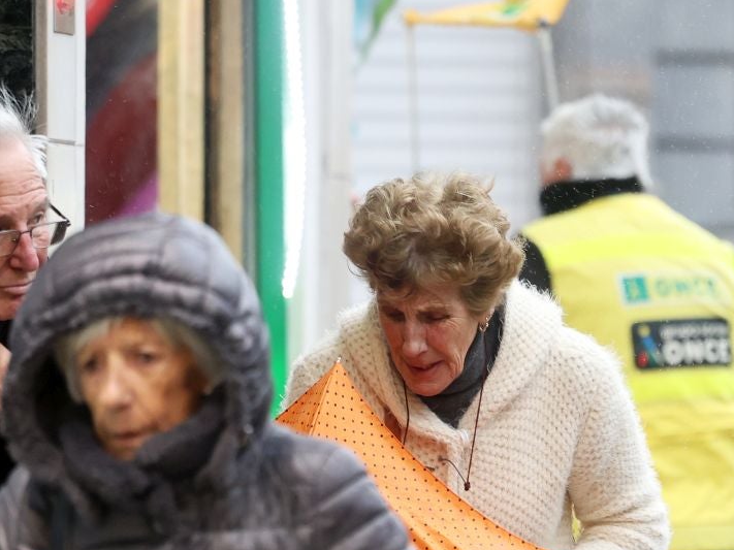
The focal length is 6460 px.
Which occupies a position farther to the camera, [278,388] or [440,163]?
[440,163]

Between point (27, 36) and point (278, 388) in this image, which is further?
point (278, 388)

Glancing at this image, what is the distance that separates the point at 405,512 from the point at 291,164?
8.40 m

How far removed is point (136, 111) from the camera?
16546 mm

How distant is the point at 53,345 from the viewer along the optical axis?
7605 millimetres

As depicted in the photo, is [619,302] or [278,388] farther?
[278,388]

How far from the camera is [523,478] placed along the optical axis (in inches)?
413

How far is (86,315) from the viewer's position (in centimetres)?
747

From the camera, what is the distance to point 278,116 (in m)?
18.0

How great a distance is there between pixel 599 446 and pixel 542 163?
17.0ft

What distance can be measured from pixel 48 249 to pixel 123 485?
110 inches

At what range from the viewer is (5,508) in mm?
7753

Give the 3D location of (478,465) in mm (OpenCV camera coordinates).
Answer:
(181, 310, 10480)

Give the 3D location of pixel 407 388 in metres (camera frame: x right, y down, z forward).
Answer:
(0.07, 0.19, 10.55)

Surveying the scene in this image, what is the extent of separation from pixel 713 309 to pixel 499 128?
24.0m

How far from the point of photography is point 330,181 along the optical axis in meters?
19.4

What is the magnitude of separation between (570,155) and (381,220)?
5172 mm

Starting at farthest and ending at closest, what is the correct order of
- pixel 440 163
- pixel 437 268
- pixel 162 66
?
pixel 440 163, pixel 162 66, pixel 437 268

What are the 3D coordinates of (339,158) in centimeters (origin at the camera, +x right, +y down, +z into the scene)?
(-8, -35, 1958)

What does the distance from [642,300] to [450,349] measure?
4.45 metres

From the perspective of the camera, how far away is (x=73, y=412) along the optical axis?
7.72 meters

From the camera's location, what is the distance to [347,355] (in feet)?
35.0

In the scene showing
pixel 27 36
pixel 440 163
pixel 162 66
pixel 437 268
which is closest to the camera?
pixel 437 268
